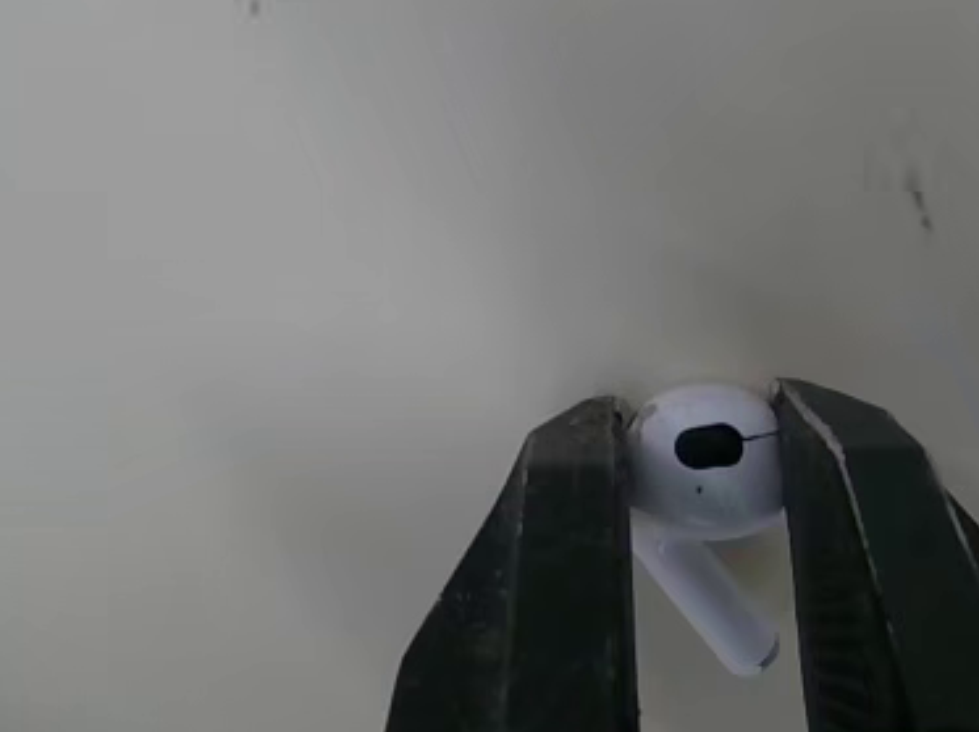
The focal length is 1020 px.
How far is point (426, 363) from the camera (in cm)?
10.4
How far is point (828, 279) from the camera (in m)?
0.10
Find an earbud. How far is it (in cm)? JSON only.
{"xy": [704, 455], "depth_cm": 9.6}
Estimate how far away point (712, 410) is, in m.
0.10
